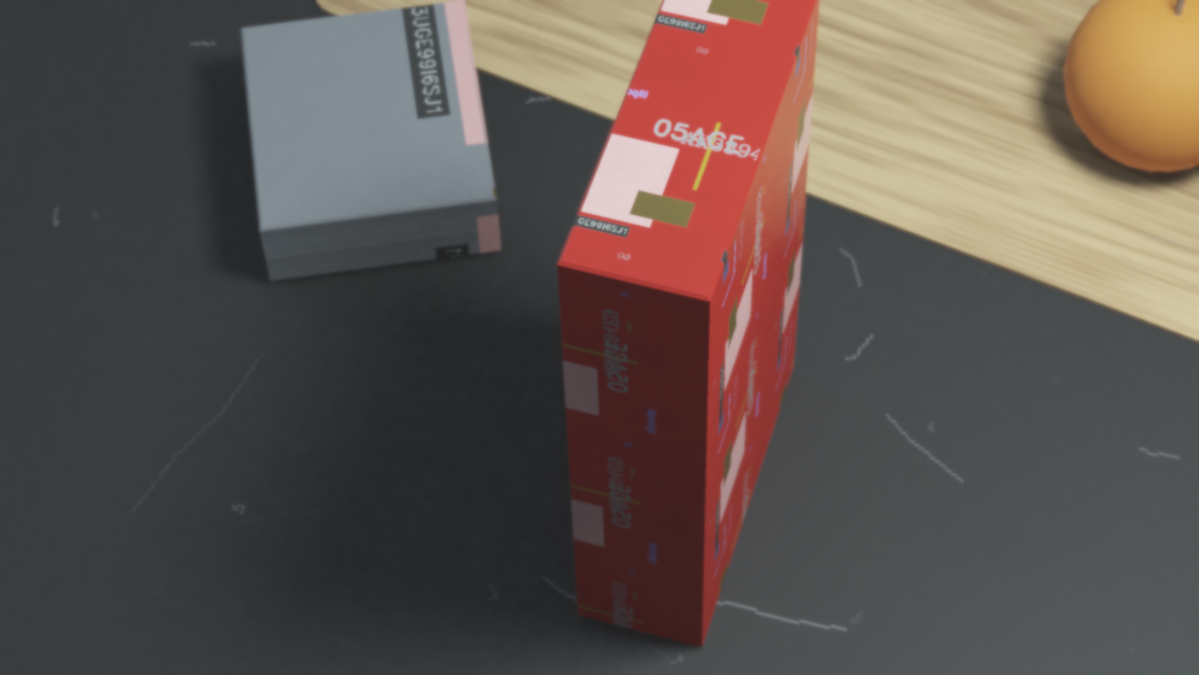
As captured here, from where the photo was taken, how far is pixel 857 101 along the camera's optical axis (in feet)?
2.71

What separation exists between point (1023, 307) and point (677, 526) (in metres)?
0.17

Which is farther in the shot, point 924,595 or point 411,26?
point 411,26

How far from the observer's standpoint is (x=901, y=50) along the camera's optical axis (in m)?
0.84

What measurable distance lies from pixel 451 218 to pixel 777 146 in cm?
17.6

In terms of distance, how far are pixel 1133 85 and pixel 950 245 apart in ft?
0.24

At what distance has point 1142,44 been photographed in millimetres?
768

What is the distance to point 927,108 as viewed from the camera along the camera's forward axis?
82.3 centimetres

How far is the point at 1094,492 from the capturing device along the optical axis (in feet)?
2.44

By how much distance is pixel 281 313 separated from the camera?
2.575 ft

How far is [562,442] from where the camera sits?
0.76m

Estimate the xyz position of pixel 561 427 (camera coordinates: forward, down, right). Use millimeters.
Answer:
(759, 26, -11)

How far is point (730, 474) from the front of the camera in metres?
0.69

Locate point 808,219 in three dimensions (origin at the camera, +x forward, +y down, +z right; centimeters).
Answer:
(80.1, -3.7, 6.5)

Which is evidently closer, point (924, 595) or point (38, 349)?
point (924, 595)

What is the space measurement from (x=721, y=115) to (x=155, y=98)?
28.5 centimetres

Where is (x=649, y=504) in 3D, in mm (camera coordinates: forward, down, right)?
(661, 43, 13)

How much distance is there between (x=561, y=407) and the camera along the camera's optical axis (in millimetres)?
763

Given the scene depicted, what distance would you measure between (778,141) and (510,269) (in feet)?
0.61

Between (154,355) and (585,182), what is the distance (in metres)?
0.14
